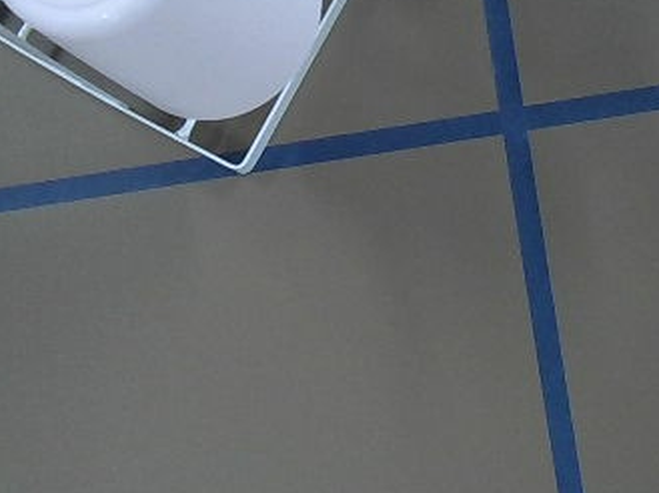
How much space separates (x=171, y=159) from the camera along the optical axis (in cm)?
41.2

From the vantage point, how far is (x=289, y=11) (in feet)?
0.968

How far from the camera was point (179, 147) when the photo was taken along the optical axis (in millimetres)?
412

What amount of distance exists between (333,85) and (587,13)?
11.3cm

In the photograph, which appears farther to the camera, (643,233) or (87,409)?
(87,409)

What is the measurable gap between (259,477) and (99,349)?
0.290 ft

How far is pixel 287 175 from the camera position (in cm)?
40.5

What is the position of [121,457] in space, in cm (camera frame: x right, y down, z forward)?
(-8.8, 9.0, 40.2)

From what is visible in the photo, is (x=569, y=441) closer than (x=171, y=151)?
Yes

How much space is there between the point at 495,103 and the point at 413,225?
0.207 feet

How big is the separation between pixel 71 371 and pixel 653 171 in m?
0.262

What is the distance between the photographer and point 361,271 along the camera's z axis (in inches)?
15.60

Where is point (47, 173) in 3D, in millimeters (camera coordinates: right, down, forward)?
(-123, -32, 419)

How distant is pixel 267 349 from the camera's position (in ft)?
1.306

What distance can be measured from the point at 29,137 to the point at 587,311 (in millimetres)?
254

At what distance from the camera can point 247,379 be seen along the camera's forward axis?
39.8cm

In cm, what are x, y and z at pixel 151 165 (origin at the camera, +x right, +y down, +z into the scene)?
(-7.7, -3.5, 41.2)

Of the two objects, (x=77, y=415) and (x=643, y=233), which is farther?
(x=77, y=415)

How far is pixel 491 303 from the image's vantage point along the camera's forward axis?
38.7cm

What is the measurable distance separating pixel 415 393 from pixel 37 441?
0.164 m

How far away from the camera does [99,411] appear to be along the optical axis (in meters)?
0.405
